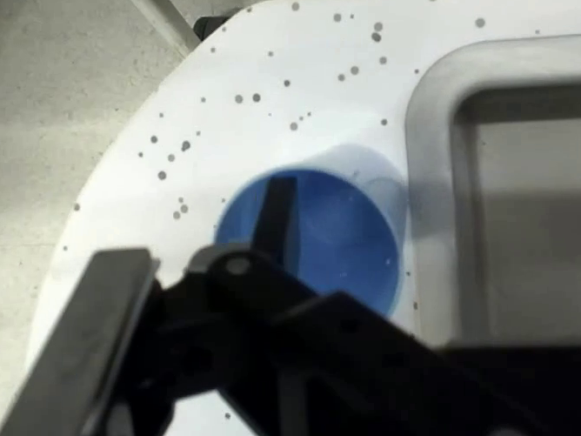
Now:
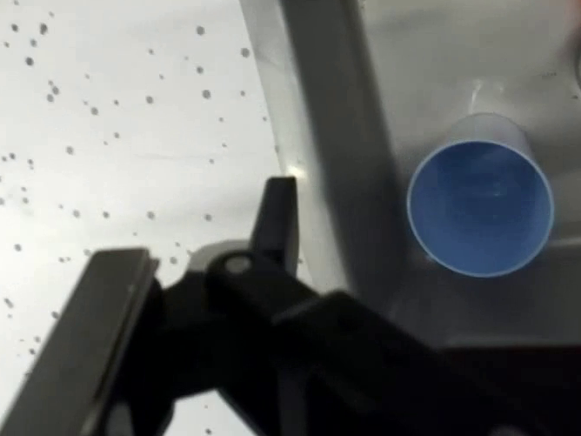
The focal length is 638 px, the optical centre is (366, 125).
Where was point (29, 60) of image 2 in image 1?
[164, 171]
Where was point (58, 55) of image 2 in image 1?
[198, 172]
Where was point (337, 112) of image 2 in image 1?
[468, 265]
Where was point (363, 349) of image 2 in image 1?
on the gripper
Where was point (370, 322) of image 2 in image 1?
on the gripper
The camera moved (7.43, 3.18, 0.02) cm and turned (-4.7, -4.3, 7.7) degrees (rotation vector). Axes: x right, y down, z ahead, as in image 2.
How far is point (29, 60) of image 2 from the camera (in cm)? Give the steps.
Same point in image 1: (164, 171)
Lens distortion: small
With the camera's turn undone = (164, 171) rotated by (4.7, 4.3, -7.7) degrees = (220, 141)
Shift in x = 220 - 29 = 191 px
Pixels from centre = 220 - 366 = -146 px
Depth = (focal length · move right - pixels from centre · move ahead) / shift = (638 · 7.43 - (-146) · 0.02) / 191 = (4740.34 - (-2.92)) / 191 = 4743.26 / 191 = 24.8 cm
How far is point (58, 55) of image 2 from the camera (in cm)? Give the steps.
Same point in image 1: (198, 172)
Lens distortion: small
With the camera's turn undone = (198, 172) rotated by (4.7, 4.3, -7.7) degrees = (253, 138)
Shift in x = 253 - 58 = 195 px
Pixels from centre = 253 - 366 = -113 px
Depth = (focal length · move right - pixels from centre · move ahead) / shift = (638 · 7.43 - (-113) · 0.02) / 195 = (4740.34 - (-2.26)) / 195 = 4742.6 / 195 = 24.3 cm
